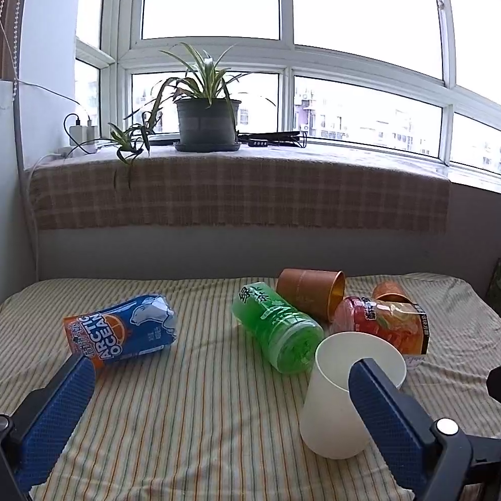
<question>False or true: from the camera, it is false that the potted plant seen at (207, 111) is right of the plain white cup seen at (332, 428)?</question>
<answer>true</answer>
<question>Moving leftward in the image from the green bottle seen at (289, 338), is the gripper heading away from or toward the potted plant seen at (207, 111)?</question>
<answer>toward</answer>
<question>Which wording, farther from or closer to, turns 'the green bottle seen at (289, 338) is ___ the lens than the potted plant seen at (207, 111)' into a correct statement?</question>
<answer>closer to</answer>
